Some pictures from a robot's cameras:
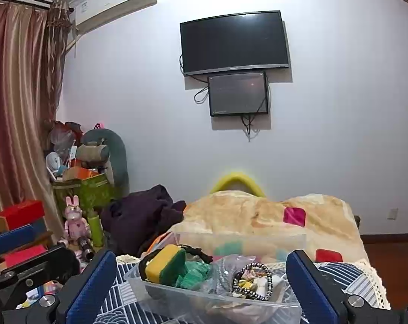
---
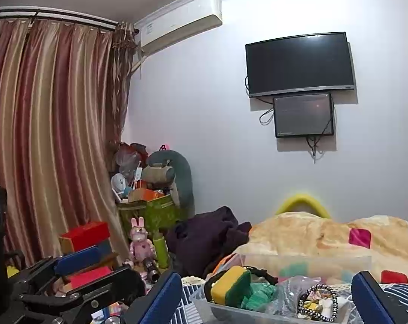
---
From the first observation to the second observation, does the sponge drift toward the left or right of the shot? Right.
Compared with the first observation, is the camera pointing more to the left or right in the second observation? Left.
